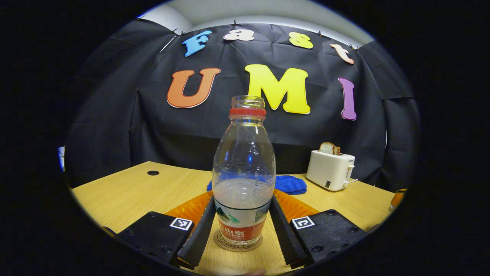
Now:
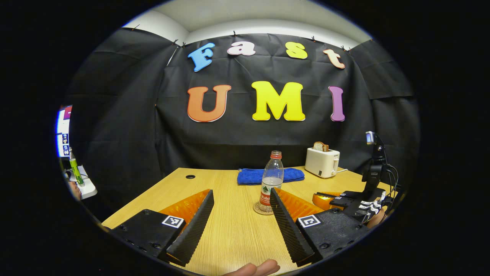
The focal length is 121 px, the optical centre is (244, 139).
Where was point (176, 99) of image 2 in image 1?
[159, 84]
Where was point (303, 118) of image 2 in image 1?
[307, 111]
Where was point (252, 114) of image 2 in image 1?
[242, 100]
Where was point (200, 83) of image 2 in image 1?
[188, 67]
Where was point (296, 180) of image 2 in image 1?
[294, 193]
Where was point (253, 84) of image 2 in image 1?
[247, 67]
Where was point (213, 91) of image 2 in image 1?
[200, 74]
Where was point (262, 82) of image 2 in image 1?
[258, 65]
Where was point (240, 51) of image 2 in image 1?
[237, 37]
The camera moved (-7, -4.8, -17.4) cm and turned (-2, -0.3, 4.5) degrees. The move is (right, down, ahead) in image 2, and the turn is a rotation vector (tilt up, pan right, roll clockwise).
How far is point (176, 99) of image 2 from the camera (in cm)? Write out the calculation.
Same point in image 1: (159, 84)
Lens distortion: too large to triangulate
Depth: about 66.8 cm
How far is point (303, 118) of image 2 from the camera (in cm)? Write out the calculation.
Same point in image 1: (307, 111)
Lens distortion: too large to triangulate
Depth: about 68.2 cm
